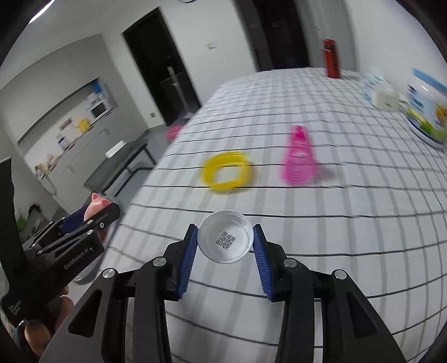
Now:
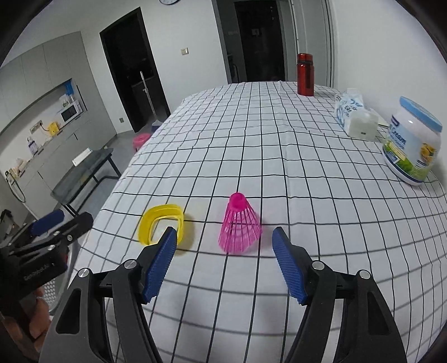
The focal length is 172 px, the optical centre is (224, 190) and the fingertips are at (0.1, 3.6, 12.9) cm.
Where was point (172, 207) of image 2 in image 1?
[234, 154]
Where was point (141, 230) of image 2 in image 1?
[205, 177]
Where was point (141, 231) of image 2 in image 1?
[205, 178]
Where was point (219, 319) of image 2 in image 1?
[293, 244]
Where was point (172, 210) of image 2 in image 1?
[234, 158]
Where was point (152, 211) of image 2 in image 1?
[214, 160]
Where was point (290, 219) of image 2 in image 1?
[340, 161]
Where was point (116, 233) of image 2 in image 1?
[175, 184]
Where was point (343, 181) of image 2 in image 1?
[377, 138]
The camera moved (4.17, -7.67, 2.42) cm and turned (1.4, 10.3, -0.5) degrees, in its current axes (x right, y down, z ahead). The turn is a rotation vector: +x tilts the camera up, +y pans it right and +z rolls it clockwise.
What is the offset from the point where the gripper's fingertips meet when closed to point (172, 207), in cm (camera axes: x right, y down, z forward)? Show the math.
Same point in image 1: (234, 154)
Lens distortion: small
Without the rotation = (234, 154) rotated by (-1.4, -10.3, 0.5) degrees = (203, 158)
Disparity in y = 158 - 207 = -49 px
Pixels from centre = 158 - 190 = -32 px
Depth = (focal length × move down - pixels from centre × move ahead) / disparity = (172 × (-7.67) - (-32) × 2.42) / (-49) = (-1319.24 - (-77.44)) / (-49) = -1241.8 / (-49) = 25.3 cm
Right of the camera ≈ -7.9 cm
Down from the camera ≈ 2.6 cm
From the fingertips = (right, down, depth) - fingertips = (-7.9, 2.6, 25.3) - (0.1, 3.6, 12.9) = (-8.0, -1.0, 12.4) cm
Between the fingers? no
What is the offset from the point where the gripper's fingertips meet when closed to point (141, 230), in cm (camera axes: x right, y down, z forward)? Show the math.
Same point in image 1: (205, 177)
Lens distortion: too large to triangulate
Depth ≈ 22.9 cm
Right of the camera ≈ -12.3 cm
Down from the camera ≈ 6.0 cm
From the fingertips = (right, down, depth) - fingertips = (-12.3, 6.0, 22.9) - (0.1, 3.6, 12.9) = (-12.4, 2.4, 10.0) cm
Between the fingers? no
